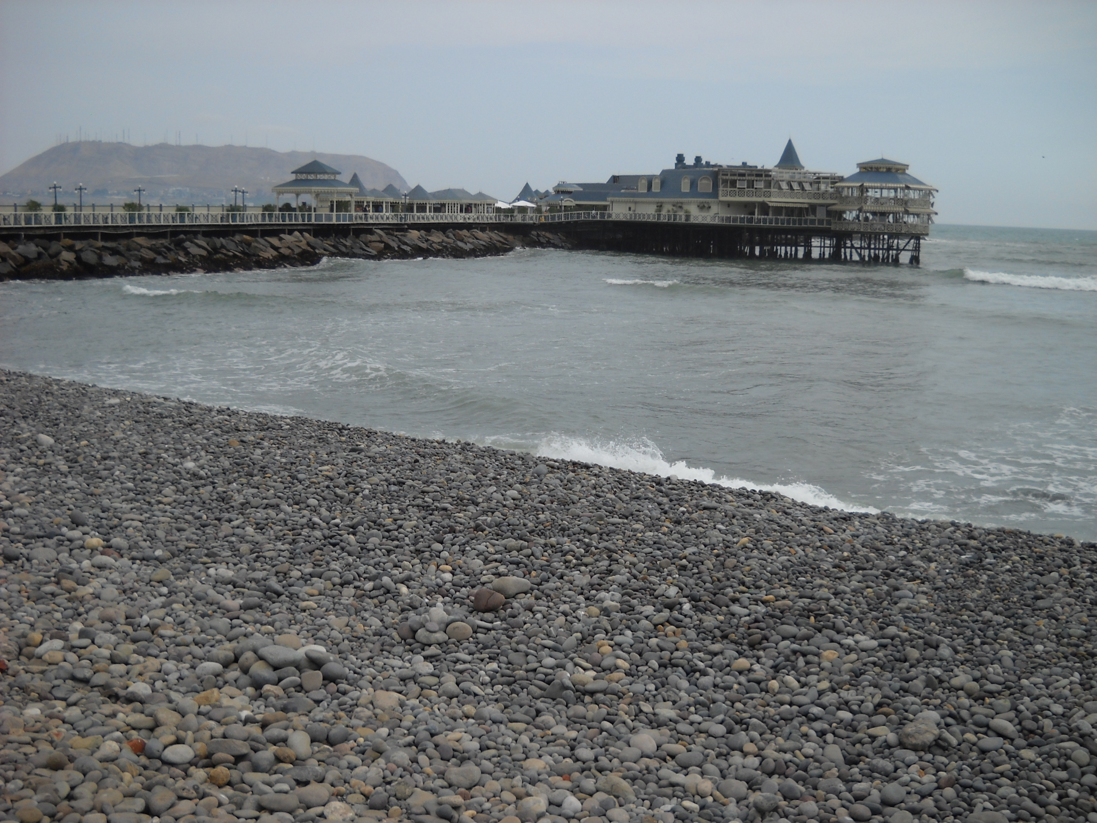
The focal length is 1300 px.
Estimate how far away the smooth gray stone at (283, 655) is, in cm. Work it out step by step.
Edges: (258, 656), (304, 657)
Physical size ≈ 18.4 cm
Apparent size = √((304 - 258)² + (657 - 656)²) = 46 px
Distance = focal length × physical size / apparent size = 1300 × 18.4 / 46 = 520.0 cm
